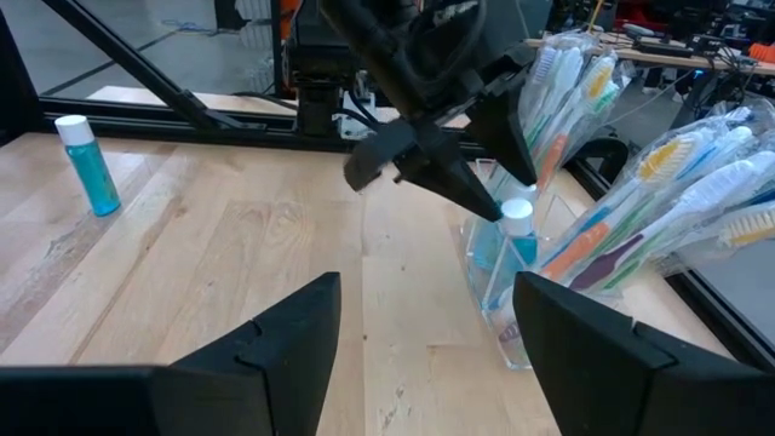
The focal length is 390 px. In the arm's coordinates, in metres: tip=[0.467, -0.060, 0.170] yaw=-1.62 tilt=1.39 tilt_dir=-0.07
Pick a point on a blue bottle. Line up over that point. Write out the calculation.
Blue bottle: pixel (81, 147)
Going straight down, the gripper lands: below the image
Offset right in the image: about -0.272 m
Offset up in the image: about 0.238 m
Image right, in the arm's axes = (cos(yaw), sin(yaw)) = (cos(-1.62), sin(-1.62)) = (-0.049, -0.999)
Image up, in the arm's axes = (-sin(yaw), cos(yaw)) = (0.999, -0.049)
Move = offset right * image right + offset up * image up = -0.272 * (-0.049, -0.999) + 0.238 * (0.999, -0.049) = (0.251, 0.260) m
New position = tip + move = (0.467, -0.060) + (0.251, 0.260) = (0.718, 0.200) m
Distance to move = sqrt(0.251^2 + 0.260^2) = 0.361 m
Lined up already (within 0.02 m)? 0.361 >= 0.02, so no
